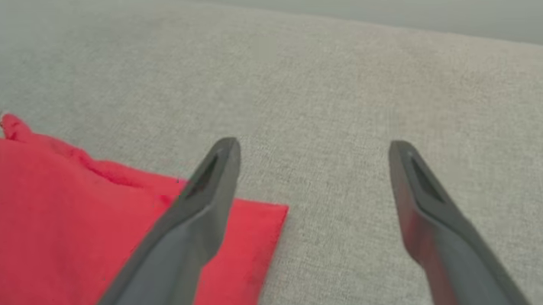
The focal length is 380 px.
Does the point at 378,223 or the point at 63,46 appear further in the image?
the point at 63,46

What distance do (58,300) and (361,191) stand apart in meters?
0.184

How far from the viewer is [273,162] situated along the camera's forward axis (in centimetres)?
27.9

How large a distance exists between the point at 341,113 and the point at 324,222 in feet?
0.332

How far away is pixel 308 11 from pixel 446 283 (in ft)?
2.187

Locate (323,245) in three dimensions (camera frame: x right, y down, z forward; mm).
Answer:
(33, 58, 236)

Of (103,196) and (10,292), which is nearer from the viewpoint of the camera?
(10,292)

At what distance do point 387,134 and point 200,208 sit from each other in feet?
0.761

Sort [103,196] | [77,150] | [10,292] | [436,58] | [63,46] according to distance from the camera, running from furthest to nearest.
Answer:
[63,46]
[436,58]
[77,150]
[103,196]
[10,292]

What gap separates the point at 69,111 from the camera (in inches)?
13.39

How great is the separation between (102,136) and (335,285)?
218mm

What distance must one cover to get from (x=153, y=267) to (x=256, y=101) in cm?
26.2

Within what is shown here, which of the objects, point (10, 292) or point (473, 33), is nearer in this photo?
point (10, 292)

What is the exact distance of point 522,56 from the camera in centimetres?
36.2

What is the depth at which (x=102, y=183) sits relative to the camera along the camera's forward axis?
258mm

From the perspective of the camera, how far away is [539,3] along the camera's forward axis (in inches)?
19.47

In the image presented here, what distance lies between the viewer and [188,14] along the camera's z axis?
45.4cm

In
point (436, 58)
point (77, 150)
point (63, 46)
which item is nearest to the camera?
point (77, 150)

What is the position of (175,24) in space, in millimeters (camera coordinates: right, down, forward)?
(-114, -152, 438)

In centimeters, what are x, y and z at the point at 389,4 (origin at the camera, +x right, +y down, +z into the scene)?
(19.8, -24.8, 59.5)

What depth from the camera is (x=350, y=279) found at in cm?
22.3

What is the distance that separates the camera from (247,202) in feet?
0.828

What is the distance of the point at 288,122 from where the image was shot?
0.304 meters
